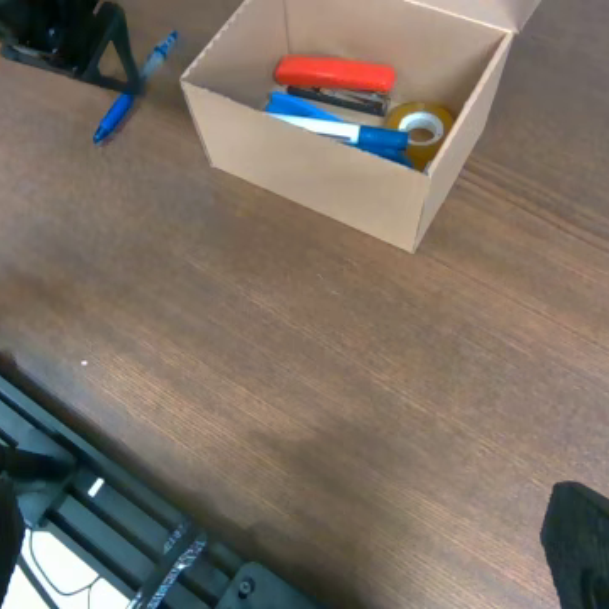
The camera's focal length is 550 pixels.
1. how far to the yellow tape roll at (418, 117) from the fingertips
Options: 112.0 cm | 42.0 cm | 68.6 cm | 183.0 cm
42.0 cm
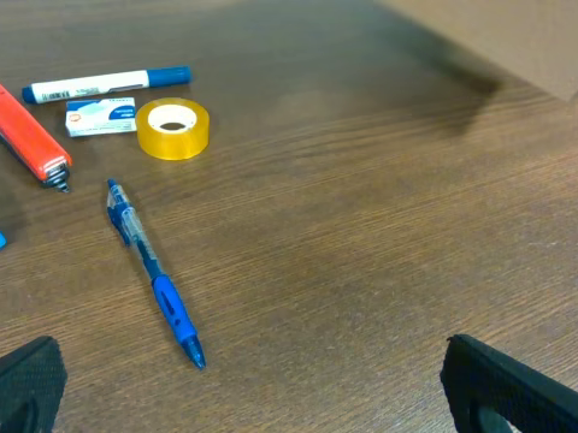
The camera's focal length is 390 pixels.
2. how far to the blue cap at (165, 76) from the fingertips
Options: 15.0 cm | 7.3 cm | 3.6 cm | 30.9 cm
30.9 cm
